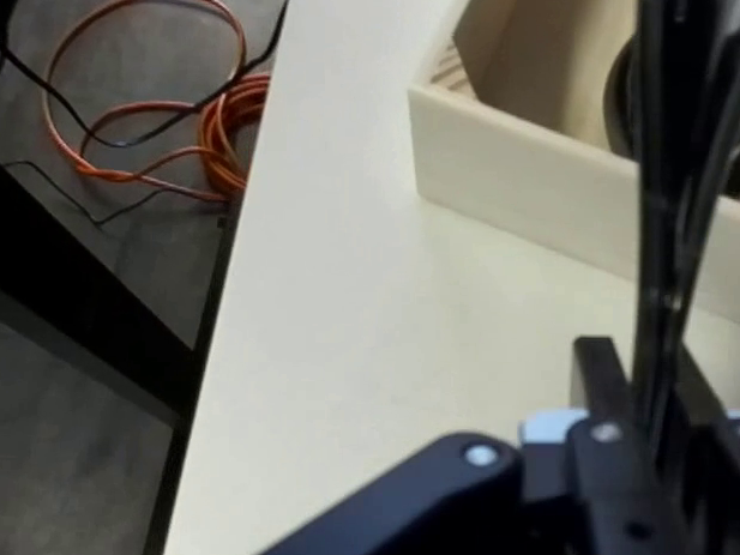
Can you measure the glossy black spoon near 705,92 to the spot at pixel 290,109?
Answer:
The distance is about 0.196 m.
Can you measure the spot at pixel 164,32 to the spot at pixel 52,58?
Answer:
The distance is about 0.164 m.
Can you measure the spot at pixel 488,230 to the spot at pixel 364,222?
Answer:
The distance is about 0.041 m.
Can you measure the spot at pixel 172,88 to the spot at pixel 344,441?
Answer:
The distance is about 1.131 m.
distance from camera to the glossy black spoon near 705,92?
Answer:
About 0.127 m from the camera.
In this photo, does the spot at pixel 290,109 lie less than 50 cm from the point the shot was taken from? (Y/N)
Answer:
Y
